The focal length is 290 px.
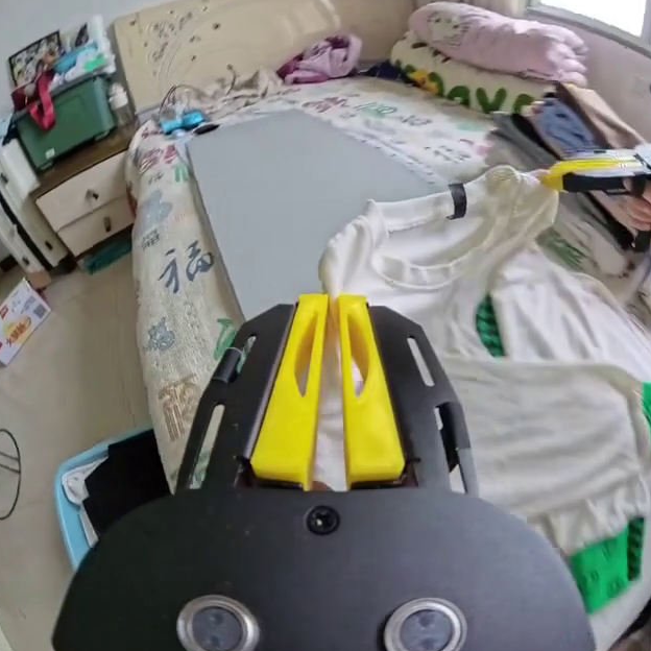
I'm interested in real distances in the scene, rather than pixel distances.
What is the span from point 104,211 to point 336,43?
1828mm

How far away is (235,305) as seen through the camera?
490mm

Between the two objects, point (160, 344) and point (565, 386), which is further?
point (160, 344)

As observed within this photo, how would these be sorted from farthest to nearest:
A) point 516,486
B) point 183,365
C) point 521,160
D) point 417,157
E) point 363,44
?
point 363,44
point 417,157
point 521,160
point 183,365
point 516,486

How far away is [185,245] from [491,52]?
1.593 metres

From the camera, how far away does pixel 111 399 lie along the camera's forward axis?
992 mm

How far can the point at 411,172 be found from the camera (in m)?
0.677

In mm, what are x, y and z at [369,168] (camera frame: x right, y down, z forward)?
(119, -414, 699)

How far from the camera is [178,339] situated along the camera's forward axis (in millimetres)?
471

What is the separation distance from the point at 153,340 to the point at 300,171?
0.556 m

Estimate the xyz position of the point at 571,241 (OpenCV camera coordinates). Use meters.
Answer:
(0.574, -0.177, 0.517)

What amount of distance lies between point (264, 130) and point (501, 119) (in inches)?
32.68

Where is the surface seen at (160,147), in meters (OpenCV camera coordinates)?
(-0.714, -0.733, 0.977)

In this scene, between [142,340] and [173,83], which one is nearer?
[142,340]

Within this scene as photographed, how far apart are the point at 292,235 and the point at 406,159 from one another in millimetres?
453

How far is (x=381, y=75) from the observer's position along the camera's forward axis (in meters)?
1.458

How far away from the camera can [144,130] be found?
3.585ft

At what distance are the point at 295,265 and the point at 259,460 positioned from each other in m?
0.463

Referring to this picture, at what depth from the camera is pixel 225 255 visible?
0.541m

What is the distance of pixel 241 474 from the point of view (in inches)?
2.51

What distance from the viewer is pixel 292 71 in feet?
4.703

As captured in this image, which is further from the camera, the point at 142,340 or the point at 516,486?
the point at 142,340

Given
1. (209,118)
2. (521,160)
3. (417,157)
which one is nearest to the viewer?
(521,160)
